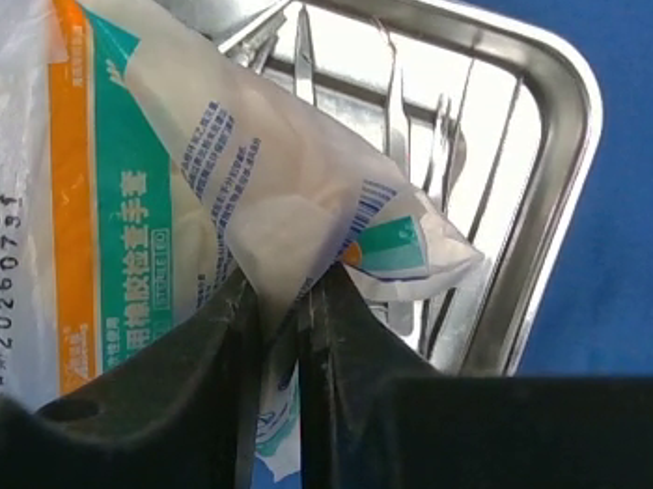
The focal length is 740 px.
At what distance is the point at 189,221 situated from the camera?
134 millimetres

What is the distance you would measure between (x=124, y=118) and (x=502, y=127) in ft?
0.60

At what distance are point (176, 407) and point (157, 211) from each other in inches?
2.57

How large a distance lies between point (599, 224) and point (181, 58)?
0.667 ft

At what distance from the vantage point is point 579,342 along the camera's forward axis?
0.28 metres

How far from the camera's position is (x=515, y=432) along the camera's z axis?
33 millimetres

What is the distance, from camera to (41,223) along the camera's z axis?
0.409 feet

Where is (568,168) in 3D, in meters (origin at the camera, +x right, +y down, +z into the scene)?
(0.081, -0.025, 0.244)

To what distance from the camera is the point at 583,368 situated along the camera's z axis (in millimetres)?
279

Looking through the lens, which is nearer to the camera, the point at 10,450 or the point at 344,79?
the point at 10,450

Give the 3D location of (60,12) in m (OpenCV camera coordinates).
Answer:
(-0.043, -0.038, 0.116)

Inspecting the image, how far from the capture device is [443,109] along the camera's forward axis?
0.28 metres

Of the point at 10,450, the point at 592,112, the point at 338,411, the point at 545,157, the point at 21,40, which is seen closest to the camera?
the point at 10,450

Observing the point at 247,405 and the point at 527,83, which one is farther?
the point at 527,83

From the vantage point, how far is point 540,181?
0.880 ft

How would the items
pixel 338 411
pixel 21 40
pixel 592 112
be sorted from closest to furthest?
pixel 338 411, pixel 21 40, pixel 592 112

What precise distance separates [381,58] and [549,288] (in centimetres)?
10.7

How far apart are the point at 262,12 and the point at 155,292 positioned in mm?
169

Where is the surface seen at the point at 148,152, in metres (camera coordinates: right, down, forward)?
(-0.031, -0.016, 0.128)

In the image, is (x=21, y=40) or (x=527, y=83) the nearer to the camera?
(x=21, y=40)

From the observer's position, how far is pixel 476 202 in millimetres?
278

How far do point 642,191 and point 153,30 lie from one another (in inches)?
8.43

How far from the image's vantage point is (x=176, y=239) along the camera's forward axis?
13.4 centimetres
